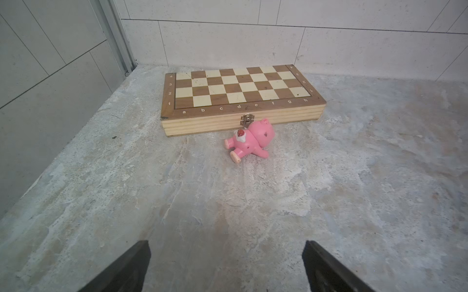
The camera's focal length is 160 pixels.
the board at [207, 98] alignment move from the gripper's centerline - Left: 1.0 in, up: 1.9 in
